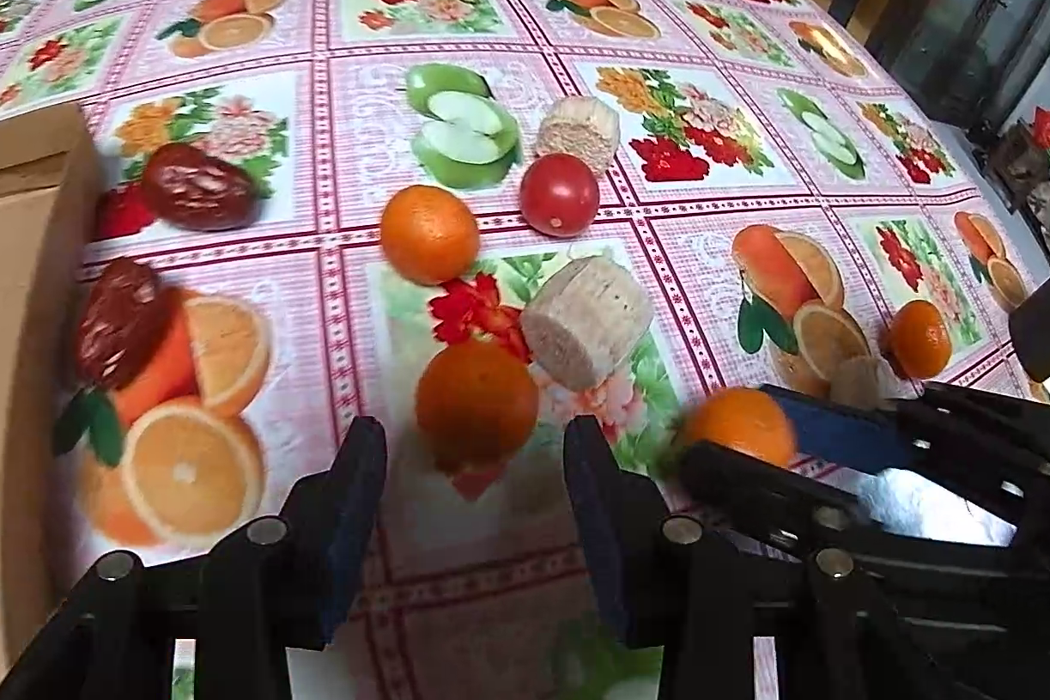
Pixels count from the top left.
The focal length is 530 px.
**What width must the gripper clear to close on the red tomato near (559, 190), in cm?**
2.9

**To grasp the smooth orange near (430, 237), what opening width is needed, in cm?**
3.1

